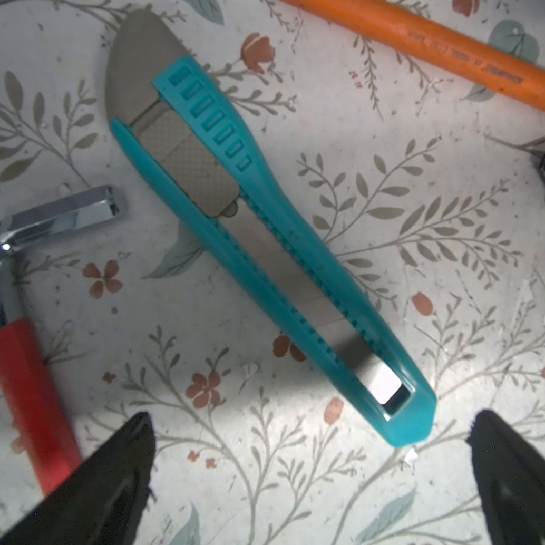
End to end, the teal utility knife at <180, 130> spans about sixteen centimetres.
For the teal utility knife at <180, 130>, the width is three centimetres.
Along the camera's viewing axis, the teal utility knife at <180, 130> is eleven centimetres out.
